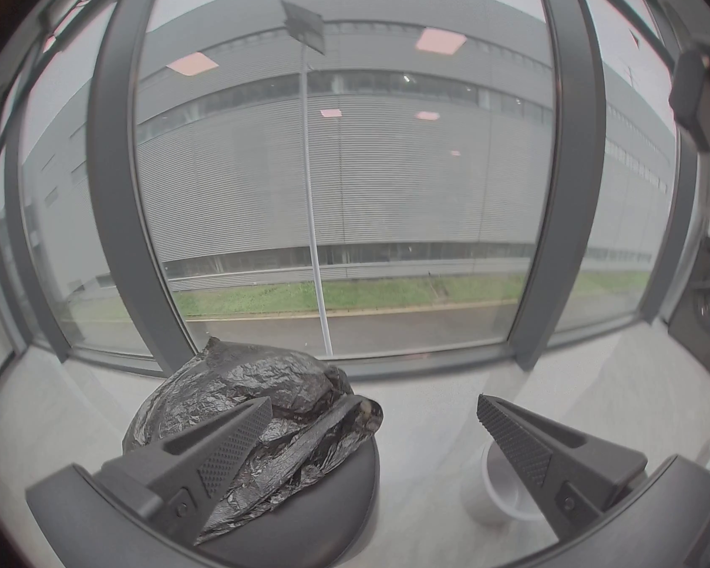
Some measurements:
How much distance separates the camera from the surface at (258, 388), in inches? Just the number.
9.2
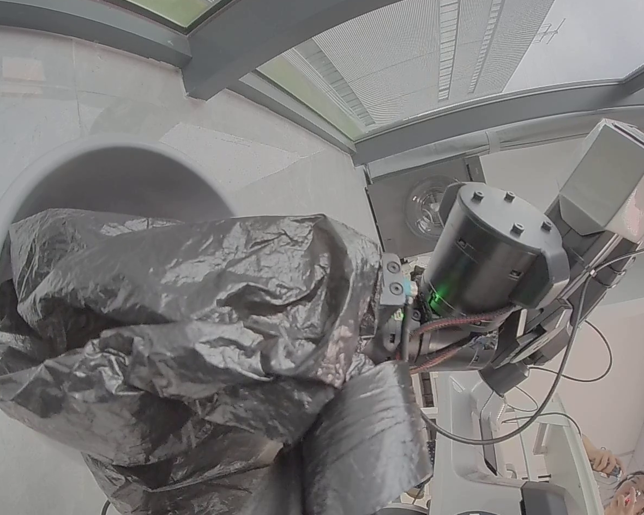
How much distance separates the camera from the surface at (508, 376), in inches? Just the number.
14.2
